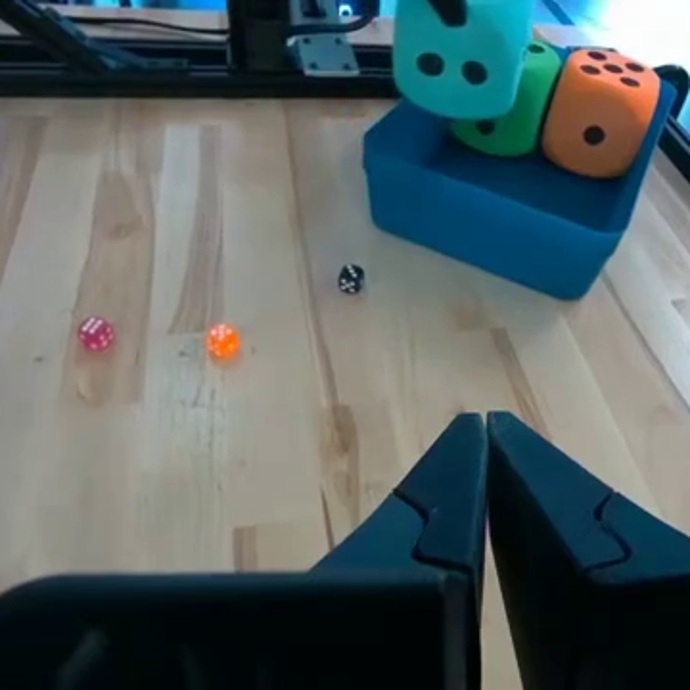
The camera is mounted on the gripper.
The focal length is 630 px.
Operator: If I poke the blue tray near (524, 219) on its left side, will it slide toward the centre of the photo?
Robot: No.
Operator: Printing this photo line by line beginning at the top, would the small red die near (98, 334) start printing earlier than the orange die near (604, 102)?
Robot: No.
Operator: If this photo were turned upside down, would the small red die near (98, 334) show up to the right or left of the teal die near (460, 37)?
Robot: Right.
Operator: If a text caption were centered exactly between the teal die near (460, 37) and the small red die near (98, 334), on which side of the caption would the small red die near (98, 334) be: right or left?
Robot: Left.
